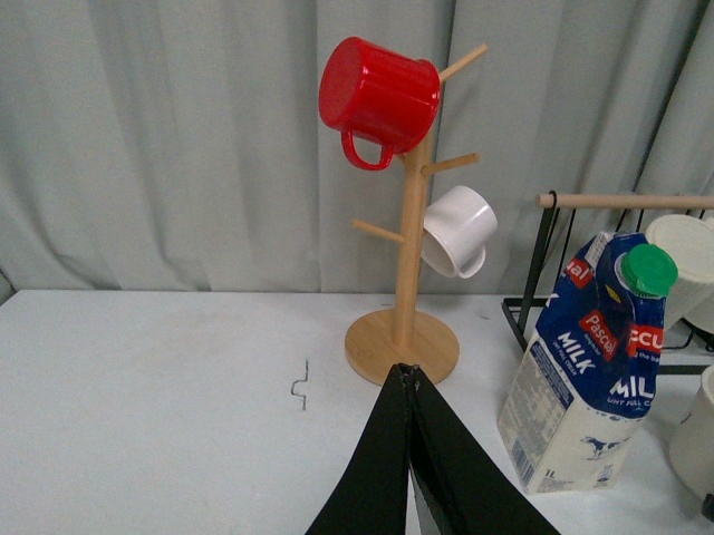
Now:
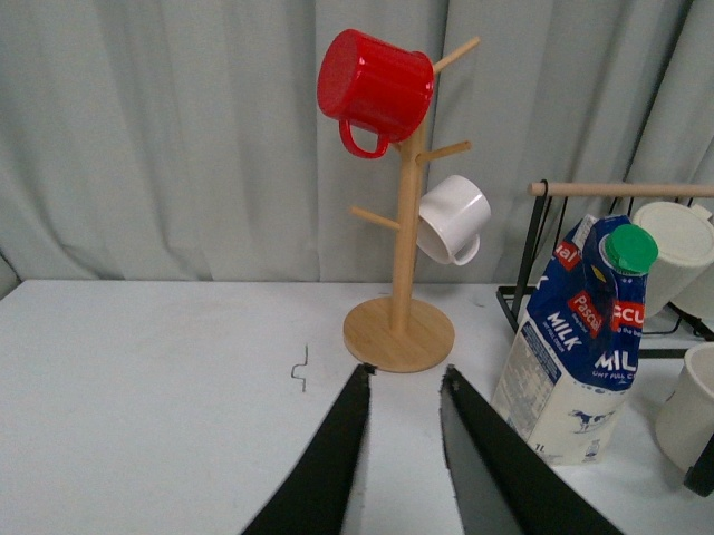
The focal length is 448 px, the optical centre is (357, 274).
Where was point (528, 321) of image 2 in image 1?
[537, 340]
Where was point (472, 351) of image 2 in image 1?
[477, 367]
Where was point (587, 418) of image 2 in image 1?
[600, 445]
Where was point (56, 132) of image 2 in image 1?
[50, 140]
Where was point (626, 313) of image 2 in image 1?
[643, 337]
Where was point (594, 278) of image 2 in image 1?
[607, 297]
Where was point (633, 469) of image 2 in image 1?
[647, 495]
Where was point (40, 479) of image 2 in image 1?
[28, 505]
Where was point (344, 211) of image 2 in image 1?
[346, 221]
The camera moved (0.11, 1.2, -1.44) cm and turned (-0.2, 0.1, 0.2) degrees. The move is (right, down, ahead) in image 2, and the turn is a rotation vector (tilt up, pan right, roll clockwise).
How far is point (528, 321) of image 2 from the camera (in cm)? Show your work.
In image 1: (537, 340)
Lens distortion: small
Without the rotation = (537, 340) rotated by (0.2, -0.1, -0.2) degrees = (536, 338)
Disparity in y = 338 − 321 = 17 px
Pixels from centre = 338 − 274 = 64 px
Depth = (focal length × move down − pixels from centre × move ahead) ÷ disparity = (448 × 1.2 − 64 × (-1.44)) ÷ 17 = (537.6 − (-92.16)) ÷ 17 = 629.76 ÷ 17 = 37.0 cm
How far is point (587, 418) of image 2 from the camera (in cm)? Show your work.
In image 1: (600, 445)
Lens distortion: small
Without the rotation = (600, 445) rotated by (0.2, -0.1, -0.2) degrees = (599, 442)
Disparity in y = 442 − 418 = 24 px
Pixels from centre = 442 − 274 = 168 px
Depth = (focal length × move down − pixels from centre × move ahead) ÷ disparity = (448 × 1.2 − 168 × (-1.44)) ÷ 24 = (537.6 − (-241.92)) ÷ 24 = 779.52 ÷ 24 = 32.5 cm
